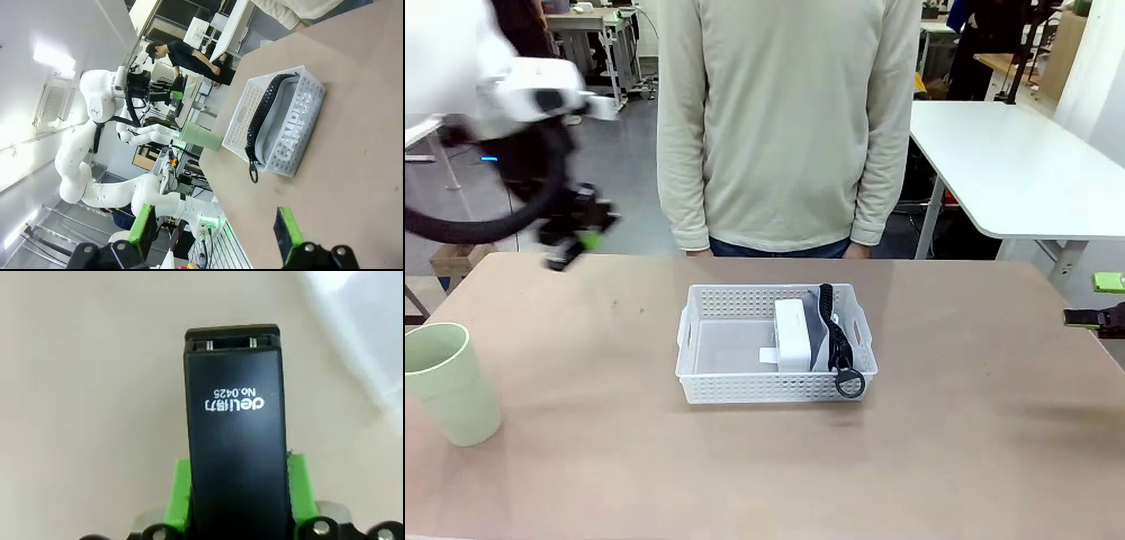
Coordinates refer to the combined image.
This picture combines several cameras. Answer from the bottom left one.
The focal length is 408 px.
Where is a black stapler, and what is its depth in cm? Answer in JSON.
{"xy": [234, 458], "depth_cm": 12.0}
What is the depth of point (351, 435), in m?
0.383
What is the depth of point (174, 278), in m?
0.377
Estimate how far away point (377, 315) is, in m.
0.370
